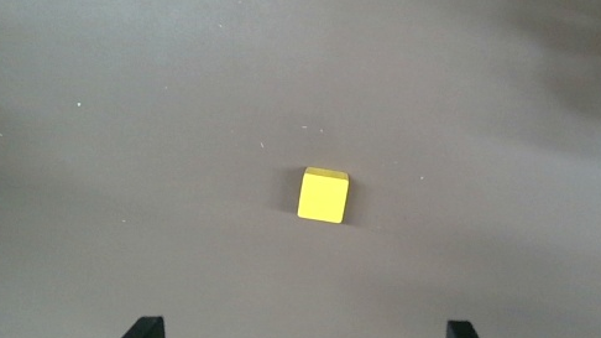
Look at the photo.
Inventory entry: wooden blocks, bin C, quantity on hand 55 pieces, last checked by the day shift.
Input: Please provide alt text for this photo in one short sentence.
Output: A yellow block rests on a plain grey surface.
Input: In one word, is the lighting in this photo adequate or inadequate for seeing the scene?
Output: Adequate
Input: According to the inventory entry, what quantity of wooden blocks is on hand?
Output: 55 pieces
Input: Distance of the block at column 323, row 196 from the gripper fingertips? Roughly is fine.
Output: 36 cm.
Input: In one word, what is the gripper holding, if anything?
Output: Nothing
